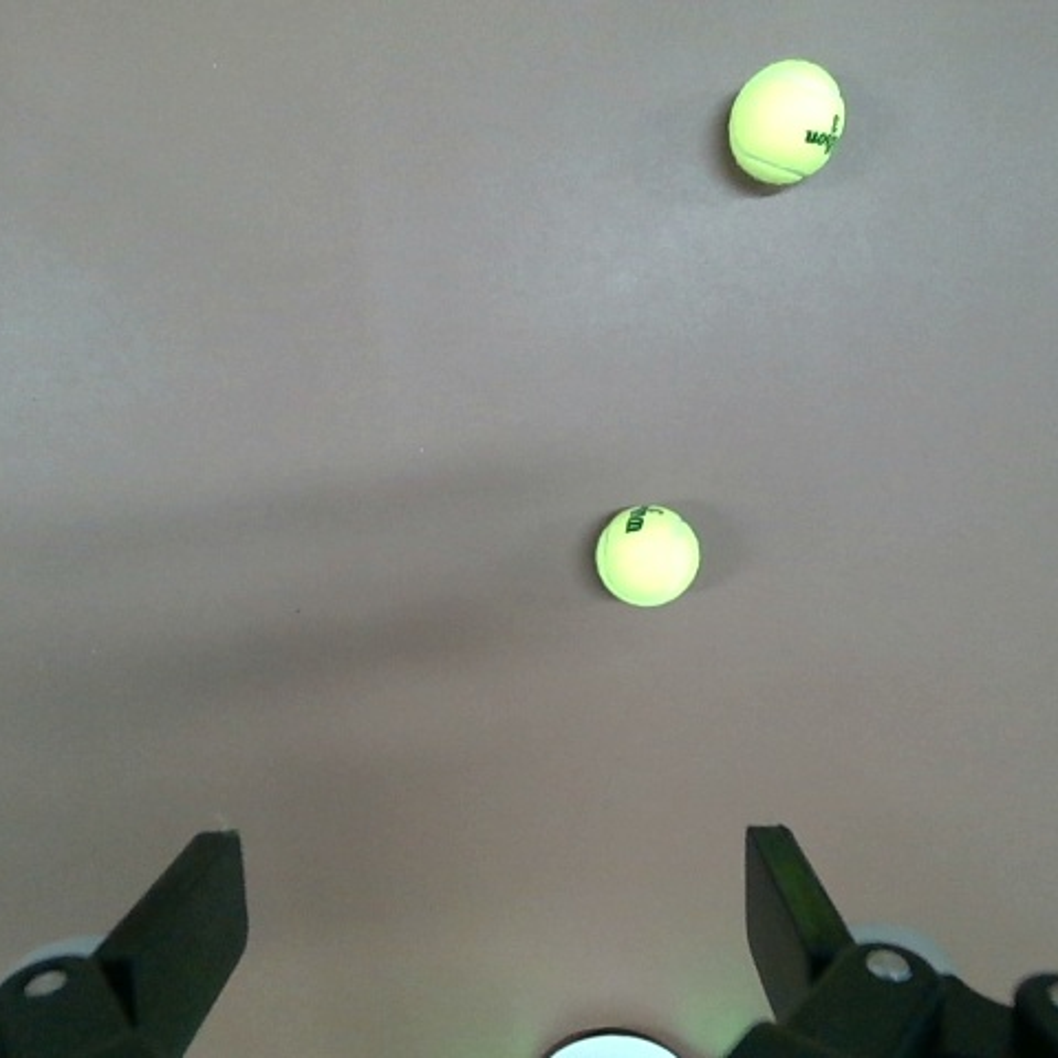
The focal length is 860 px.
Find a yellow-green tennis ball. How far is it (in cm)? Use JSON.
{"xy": [790, 111], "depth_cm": 50.3}
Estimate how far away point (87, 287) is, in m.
0.569
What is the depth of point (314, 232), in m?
0.561
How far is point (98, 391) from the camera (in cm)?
58.5
